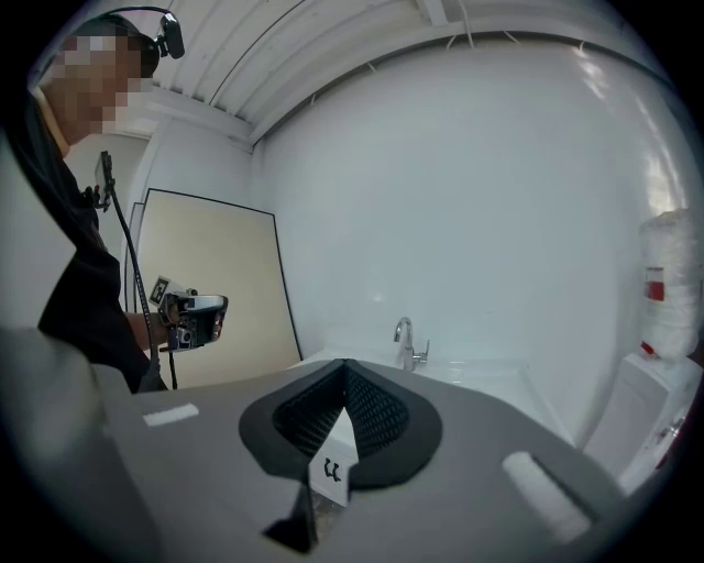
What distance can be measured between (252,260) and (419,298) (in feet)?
3.39

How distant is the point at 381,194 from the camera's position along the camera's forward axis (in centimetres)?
79.8

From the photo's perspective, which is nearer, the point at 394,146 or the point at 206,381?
the point at 206,381

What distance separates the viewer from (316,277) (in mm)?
1034

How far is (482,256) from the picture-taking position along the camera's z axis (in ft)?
1.87

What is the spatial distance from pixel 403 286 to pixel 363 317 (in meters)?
0.27

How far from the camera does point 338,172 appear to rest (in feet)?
3.06

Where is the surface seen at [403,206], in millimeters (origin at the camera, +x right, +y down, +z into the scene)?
(278, -349, 742)

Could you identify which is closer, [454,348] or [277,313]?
[454,348]

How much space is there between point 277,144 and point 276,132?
0.21 metres

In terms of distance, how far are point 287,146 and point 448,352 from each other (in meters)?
1.86

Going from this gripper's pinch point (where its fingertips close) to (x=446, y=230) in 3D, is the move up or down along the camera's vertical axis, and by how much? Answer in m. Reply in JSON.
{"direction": "up", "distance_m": 0.263}

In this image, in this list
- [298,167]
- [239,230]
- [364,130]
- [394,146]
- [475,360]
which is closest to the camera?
[475,360]

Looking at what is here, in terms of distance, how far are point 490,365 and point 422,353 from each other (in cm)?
30.9

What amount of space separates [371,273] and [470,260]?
46.1 centimetres

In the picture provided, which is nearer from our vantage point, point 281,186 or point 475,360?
point 475,360

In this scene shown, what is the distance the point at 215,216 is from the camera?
0.87 m

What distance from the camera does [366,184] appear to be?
837mm

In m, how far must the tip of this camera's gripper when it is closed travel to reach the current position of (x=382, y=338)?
0.78

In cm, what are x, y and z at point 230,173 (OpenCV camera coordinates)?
(-111.8, -103.0, 127.5)

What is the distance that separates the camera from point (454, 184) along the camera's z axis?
60.8 centimetres

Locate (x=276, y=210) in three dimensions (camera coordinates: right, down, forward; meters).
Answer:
(-0.556, -0.553, 1.244)

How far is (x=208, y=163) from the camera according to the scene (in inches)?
42.69

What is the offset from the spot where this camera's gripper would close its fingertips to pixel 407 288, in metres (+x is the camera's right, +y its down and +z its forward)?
(0.296, -0.007, 0.639)

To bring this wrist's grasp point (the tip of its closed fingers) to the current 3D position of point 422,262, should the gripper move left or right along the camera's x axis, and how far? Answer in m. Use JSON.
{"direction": "right", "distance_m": 0.355}

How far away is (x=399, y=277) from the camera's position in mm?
764

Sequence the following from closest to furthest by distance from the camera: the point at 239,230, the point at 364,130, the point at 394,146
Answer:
the point at 394,146
the point at 364,130
the point at 239,230
